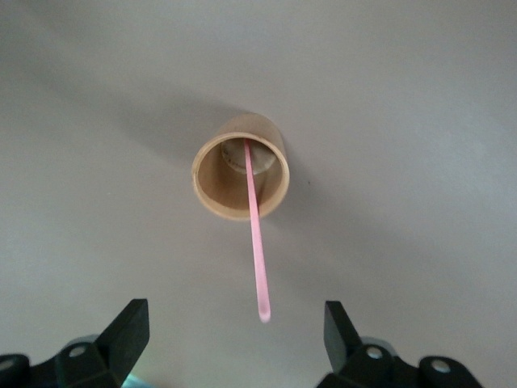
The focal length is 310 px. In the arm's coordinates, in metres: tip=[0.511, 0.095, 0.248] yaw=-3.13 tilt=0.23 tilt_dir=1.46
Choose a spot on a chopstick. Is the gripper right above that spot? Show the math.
Chopstick: at (256, 234)
Spot straight below the gripper: (250, 220)
Error right in the image: about 0.006 m
Error up in the image: about -0.007 m
Image right, in the arm's axes = (cos(yaw), sin(yaw)) = (cos(-3.13), sin(-3.13)) = (-1.000, -0.012)
Image up, in the arm's axes = (-sin(yaw), cos(yaw)) = (0.012, -1.000)
Move = error right * image right + error up * image up = 0.006 * (-1.000, -0.012) + (-0.007) * (0.012, -1.000) = (-0.006, 0.007) m
New position = tip + move = (0.511, 0.095) + (-0.006, 0.007) = (0.505, 0.102) m
Length of the move = sqrt((-0.006)^2 + 0.007^2) = 0.009 m
Lined up (within 0.02 m)? 0.009 < 0.02, so yes
